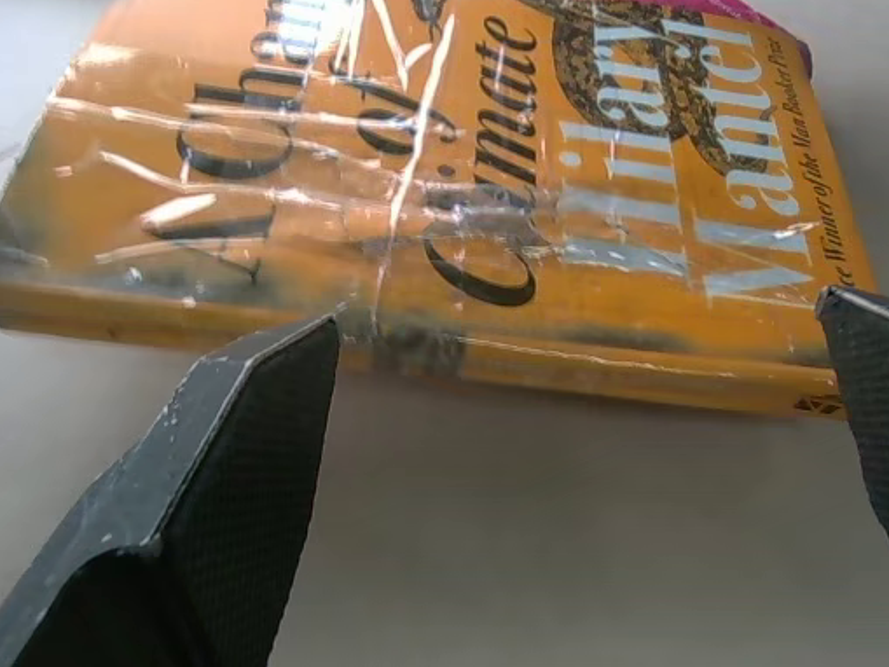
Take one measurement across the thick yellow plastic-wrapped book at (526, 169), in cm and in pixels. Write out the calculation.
Real size ≈ 21.6 cm
Opposite edges: (43, 115), (847, 205)
Size in pixels = √((847 - 43)² + (205 - 115)²) = 809 px
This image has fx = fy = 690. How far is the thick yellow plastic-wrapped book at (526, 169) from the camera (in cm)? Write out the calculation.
Distance from the camera = focal length · real size / size in pixels = 690 · 21.6 / 809 = 18.4 cm
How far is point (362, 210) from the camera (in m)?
0.17
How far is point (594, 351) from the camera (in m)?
0.16
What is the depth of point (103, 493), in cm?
6.0
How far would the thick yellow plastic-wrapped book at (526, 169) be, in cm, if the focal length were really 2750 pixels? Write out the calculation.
Distance from the camera = focal length · real size / size in pixels = 2750 · 21.6 / 809 = 73.4 cm
